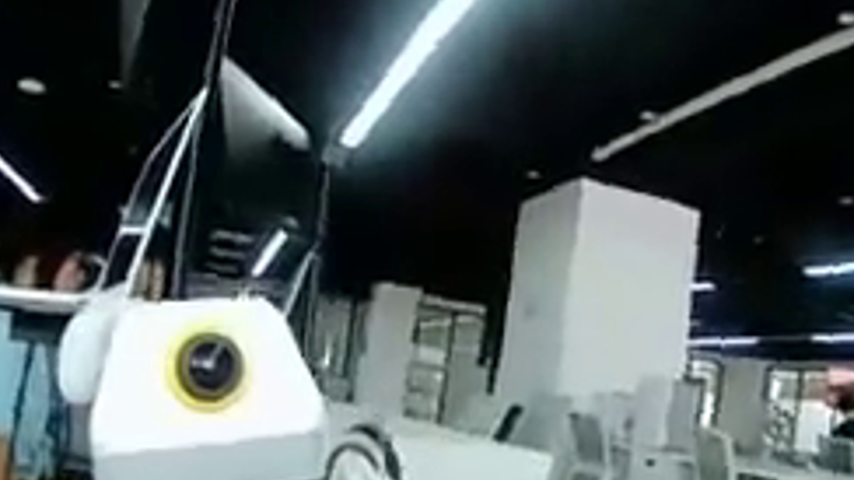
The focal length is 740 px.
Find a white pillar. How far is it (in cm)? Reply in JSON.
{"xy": [607, 254], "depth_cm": 491.4}
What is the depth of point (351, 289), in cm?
622.9
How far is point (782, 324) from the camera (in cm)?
529.4
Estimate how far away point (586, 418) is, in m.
4.477
